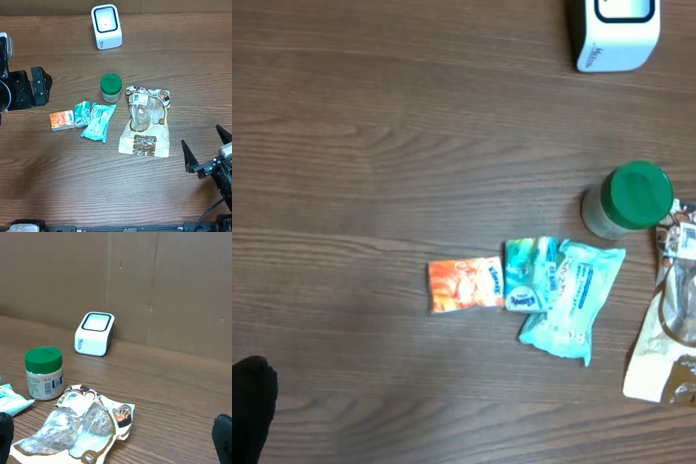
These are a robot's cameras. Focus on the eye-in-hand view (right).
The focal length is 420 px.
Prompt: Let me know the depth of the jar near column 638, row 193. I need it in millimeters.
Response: 391 mm from the camera.

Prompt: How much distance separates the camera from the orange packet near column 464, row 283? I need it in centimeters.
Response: Around 41.8 cm.

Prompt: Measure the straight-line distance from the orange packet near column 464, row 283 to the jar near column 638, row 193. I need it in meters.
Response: approx 0.191 m

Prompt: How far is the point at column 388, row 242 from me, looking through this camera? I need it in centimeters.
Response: Around 45.1 cm.

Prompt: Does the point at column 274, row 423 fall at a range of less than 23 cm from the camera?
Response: yes

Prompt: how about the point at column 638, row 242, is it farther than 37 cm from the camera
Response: yes

